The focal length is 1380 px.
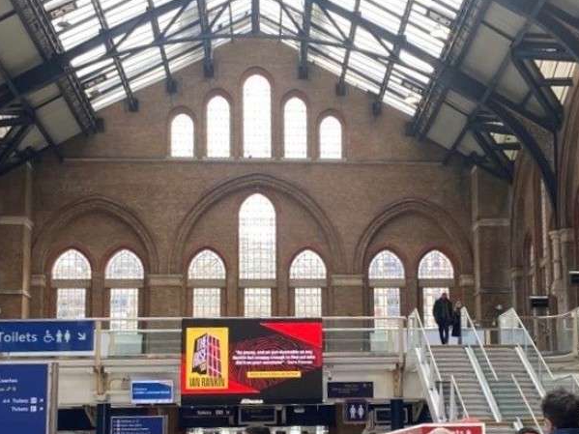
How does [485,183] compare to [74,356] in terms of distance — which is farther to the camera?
[485,183]

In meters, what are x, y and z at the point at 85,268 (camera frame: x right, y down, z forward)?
(-7.42, 1.87, 50.83)

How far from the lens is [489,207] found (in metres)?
50.4

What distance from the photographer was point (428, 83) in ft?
151

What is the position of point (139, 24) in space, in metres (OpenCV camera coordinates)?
(-4.51, -5.80, 41.86)

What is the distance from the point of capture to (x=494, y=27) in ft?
124

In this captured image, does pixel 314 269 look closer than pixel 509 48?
No

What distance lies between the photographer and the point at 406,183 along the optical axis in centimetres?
5139

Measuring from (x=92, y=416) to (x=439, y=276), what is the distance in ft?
63.3

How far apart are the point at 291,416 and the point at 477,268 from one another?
51.0ft

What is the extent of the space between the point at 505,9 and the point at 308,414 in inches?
469

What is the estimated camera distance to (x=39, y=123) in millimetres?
47328

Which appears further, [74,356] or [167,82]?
[167,82]

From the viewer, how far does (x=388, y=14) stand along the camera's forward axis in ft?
138

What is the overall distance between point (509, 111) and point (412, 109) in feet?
25.7

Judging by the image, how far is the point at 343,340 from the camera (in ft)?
109

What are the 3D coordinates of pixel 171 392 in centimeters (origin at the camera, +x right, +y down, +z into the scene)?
(-270, 404, 3188)

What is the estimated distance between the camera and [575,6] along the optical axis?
111 feet

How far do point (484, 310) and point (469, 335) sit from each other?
16.5 meters

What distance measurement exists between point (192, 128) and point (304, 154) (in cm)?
428

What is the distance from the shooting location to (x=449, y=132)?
49581mm
